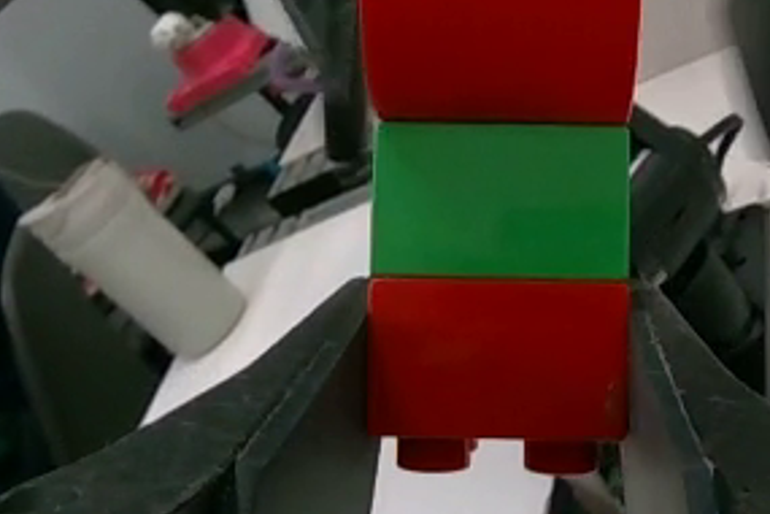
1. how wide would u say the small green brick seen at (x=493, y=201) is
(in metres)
0.018 metres
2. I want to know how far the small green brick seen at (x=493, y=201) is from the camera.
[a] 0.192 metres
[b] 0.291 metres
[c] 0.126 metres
c
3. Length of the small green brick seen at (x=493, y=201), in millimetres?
30 millimetres
